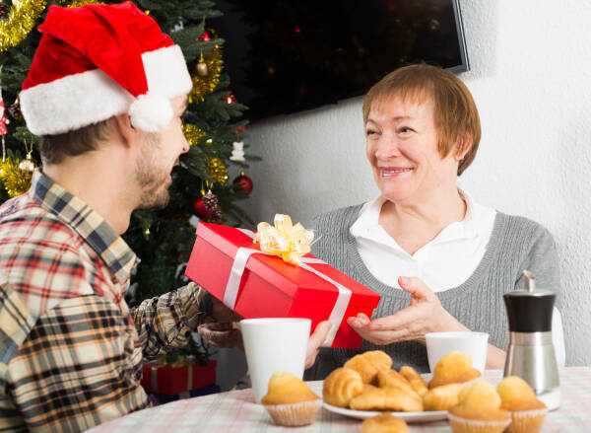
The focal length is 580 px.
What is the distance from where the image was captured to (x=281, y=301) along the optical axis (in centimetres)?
108

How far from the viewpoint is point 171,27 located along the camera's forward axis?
6.62 ft

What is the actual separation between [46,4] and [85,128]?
1116 millimetres

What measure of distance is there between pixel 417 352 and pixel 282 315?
1.37 ft

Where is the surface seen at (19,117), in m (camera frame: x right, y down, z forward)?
(-0.90, -0.32, 1.89)

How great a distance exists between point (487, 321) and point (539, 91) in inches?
24.7

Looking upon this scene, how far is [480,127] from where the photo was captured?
1522mm

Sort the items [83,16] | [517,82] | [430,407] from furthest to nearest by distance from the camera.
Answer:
[517,82]
[83,16]
[430,407]

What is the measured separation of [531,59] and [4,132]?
5.15ft

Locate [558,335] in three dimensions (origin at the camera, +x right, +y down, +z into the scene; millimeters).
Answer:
(575, 261, 1272)

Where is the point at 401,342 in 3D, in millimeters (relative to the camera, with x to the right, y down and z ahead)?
(244, 291, 1342)

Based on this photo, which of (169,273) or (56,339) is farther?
(169,273)

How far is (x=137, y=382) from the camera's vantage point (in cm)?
89

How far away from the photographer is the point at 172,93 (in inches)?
44.2

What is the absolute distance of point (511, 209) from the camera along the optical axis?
1.61 meters

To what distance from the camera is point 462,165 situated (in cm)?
158

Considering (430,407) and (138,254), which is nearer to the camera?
(430,407)

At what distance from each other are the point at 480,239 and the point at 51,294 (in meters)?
1.02

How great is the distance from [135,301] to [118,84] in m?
1.21

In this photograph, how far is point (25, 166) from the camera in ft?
5.87

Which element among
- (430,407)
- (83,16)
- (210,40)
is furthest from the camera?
(210,40)

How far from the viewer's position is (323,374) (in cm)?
143

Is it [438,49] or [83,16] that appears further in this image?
[438,49]
